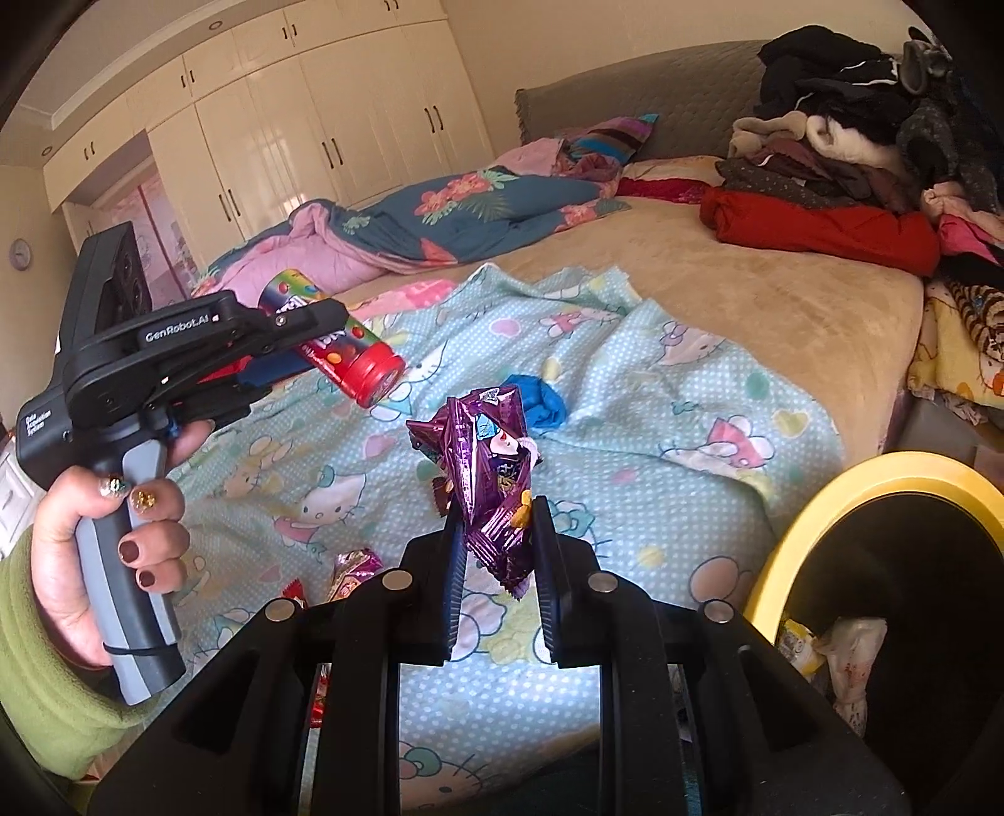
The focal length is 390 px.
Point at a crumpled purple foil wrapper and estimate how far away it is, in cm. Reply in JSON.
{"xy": [490, 471], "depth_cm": 11.1}
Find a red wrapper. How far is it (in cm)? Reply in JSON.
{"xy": [293, 590], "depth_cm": 24.1}
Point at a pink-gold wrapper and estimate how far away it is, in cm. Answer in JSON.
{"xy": [355, 565], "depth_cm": 22.5}
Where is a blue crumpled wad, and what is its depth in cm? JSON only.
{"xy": [537, 402], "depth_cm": 31.8}
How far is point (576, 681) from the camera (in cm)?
16.6
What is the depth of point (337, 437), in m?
0.403
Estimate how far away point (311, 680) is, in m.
0.057
